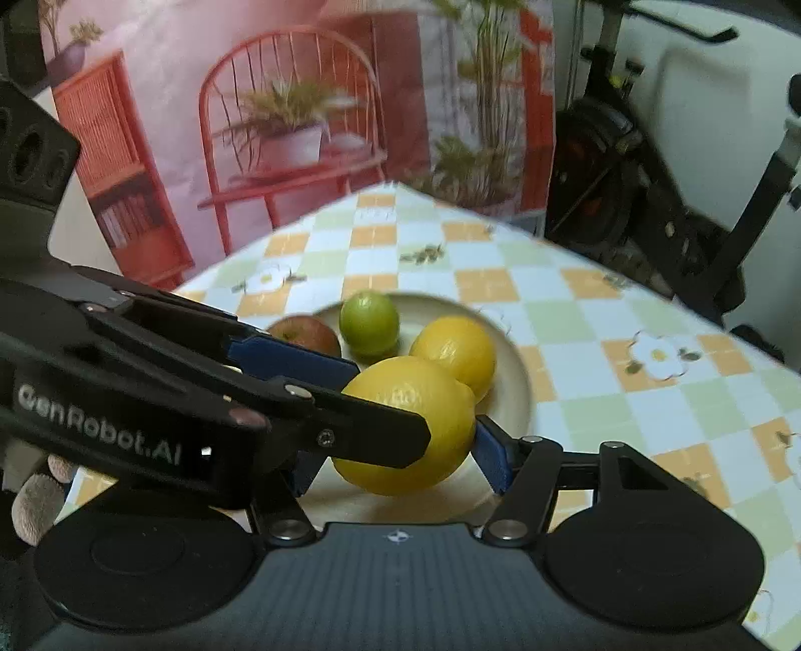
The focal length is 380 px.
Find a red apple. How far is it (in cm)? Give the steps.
Pixel: (304, 331)
Endpoints: (277, 321), (339, 343)
Span in pixels = sqrt((339 - 277)**2 + (343 - 321)**2) = 66 px
Physical span ~ 4.3 cm
Distance = focal length * physical span / span in pixels = 380 * 4.3 / 66 = 24.8 cm
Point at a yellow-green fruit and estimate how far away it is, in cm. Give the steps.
Pixel: (460, 344)
Endpoints: (426, 326), (493, 373)
Span in pixels = sqrt((493 - 426)**2 + (373 - 326)**2) = 82 px
Physical span ~ 5.0 cm
Distance = focal length * physical span / span in pixels = 380 * 5.0 / 82 = 23.2 cm
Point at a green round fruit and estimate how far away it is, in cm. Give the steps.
Pixel: (368, 315)
Endpoints: (369, 290), (369, 356)
Span in pixels = 356 - 290 = 66 px
Physical span ~ 4.7 cm
Distance = focal length * physical span / span in pixels = 380 * 4.7 / 66 = 27.1 cm
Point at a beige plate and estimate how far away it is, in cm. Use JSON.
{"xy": [463, 496], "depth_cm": 17.8}
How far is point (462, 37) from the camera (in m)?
0.662
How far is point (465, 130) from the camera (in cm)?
82.6
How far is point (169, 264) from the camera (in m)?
0.781
